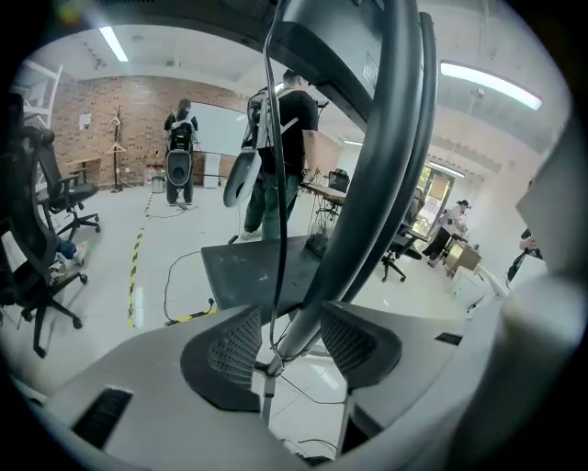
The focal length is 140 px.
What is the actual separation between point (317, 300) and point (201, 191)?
3.280 meters

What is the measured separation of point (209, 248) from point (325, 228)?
0.336 metres

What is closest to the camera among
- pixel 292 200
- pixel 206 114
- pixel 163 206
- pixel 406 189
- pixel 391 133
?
pixel 391 133

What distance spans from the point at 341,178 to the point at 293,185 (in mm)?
2560

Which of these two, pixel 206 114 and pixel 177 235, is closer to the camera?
pixel 177 235

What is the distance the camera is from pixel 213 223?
1.673 metres

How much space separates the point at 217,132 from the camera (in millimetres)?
2404

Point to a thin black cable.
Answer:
(278,166)

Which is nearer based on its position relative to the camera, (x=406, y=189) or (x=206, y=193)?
(x=406, y=189)

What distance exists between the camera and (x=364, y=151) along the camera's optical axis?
0.392ft

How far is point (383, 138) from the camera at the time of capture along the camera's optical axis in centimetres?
10.2

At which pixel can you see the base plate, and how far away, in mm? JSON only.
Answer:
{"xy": [248, 267], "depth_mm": 298}

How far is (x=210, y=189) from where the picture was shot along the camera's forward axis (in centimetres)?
290.3

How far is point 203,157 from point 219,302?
3488mm

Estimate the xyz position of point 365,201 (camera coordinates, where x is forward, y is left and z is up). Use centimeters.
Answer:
(12.7, -7.2, 3.0)

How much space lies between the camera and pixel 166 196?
1627 mm

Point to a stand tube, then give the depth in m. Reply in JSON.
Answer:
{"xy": [367, 185], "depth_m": 0.121}

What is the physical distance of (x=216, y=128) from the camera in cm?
234.8

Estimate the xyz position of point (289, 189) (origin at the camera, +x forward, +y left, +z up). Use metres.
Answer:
(1.033, 0.022, 0.332)

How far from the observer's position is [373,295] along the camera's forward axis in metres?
1.244
